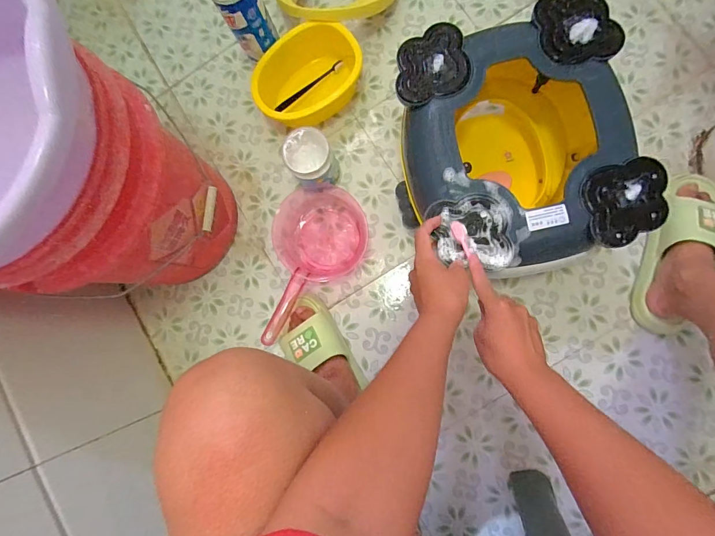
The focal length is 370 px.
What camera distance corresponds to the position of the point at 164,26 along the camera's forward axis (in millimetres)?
841

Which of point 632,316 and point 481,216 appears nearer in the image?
point 481,216

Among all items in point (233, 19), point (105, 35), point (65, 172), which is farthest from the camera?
point (105, 35)

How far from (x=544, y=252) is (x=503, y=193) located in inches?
3.76

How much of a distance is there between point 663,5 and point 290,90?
0.745m

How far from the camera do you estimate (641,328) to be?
65.9cm

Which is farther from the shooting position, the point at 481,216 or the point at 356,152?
the point at 356,152

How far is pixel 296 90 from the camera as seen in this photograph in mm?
748

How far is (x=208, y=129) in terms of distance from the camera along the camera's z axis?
792mm

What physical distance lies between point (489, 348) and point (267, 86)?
0.622 meters

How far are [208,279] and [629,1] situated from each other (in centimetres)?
101.1

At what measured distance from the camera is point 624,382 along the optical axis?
0.657 metres

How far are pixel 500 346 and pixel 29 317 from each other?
26.37 inches

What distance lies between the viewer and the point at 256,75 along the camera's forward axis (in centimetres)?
69.5

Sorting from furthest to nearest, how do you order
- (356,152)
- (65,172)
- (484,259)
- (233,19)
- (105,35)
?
(105,35) > (356,152) > (233,19) > (484,259) > (65,172)

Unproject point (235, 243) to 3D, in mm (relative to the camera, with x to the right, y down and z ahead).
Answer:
(-249, -50, 761)

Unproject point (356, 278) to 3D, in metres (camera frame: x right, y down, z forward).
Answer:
(-0.002, 0.020, 0.726)

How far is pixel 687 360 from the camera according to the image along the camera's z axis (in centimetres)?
64.8

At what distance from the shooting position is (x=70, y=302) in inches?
25.48

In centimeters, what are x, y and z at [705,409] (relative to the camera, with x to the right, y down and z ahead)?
(59.7, 24.3, 63.8)

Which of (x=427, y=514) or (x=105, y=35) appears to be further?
(x=105, y=35)

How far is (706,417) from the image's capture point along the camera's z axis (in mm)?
636

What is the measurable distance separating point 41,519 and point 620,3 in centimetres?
125.1
